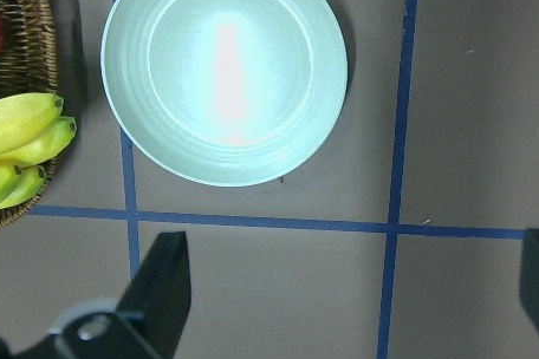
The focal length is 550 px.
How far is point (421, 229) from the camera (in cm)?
49.8
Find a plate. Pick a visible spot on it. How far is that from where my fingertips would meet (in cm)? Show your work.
Where the fingertips would meet: pixel (354, 241), depth ≈ 15.9 cm
Plate: pixel (225, 56), depth ≈ 45.6 cm
Ahead = object depth - fingertip depth = 45.6 - 15.9 = 29.7 cm
Right of the fingertips ≈ -8.5 cm
Down from the fingertips ≈ -8.1 cm
Straight-line distance = sqrt(ahead^2 + right^2 + down^2) = sqrt(29.7^2 + (-8.5)^2 + (-8.1)^2) = 31.9 cm
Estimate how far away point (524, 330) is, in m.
0.522
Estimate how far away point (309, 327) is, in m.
0.533
